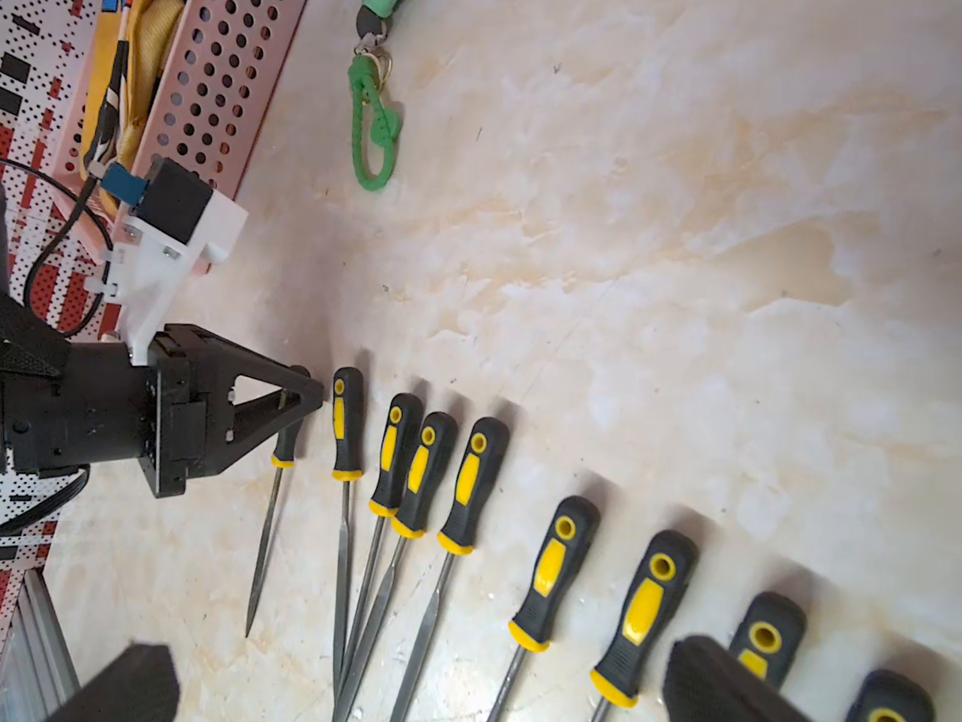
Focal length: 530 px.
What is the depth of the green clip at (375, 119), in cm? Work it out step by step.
Actual size ~ 8.9 cm
Edge pixels: (373, 56), (379, 189)
Size in pixels = sqrt((379 - 373)**2 + (189 - 56)**2) = 133 px
Depth = focal length * actual size / size in pixels = 530 * 8.9 / 133 = 35.5 cm
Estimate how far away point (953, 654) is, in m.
0.147
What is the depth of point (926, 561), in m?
0.153
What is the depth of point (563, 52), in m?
0.264
